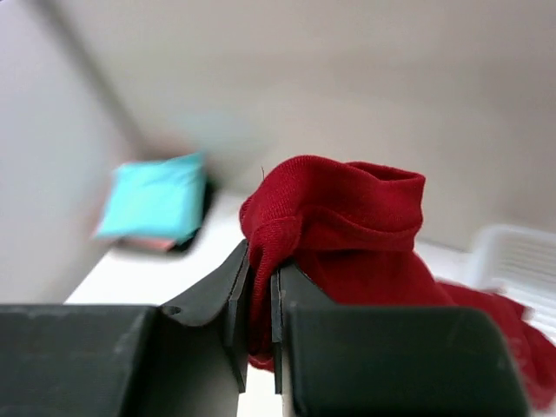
the point at x=267, y=150 camera distance: 66.9 centimetres
more distant: the point at x=241, y=370 or the point at x=229, y=186: the point at x=229, y=186
the point at x=516, y=146 camera depth: 42.9 centimetres
viewer distance to the point at x=120, y=243: 90.1 centimetres
the point at x=86, y=206 distance from viewpoint: 84.1 centimetres
depth reading for the point at x=61, y=276: 83.4 centimetres
spatial distance the point at x=120, y=243 to the point at x=267, y=150: 50.4 centimetres
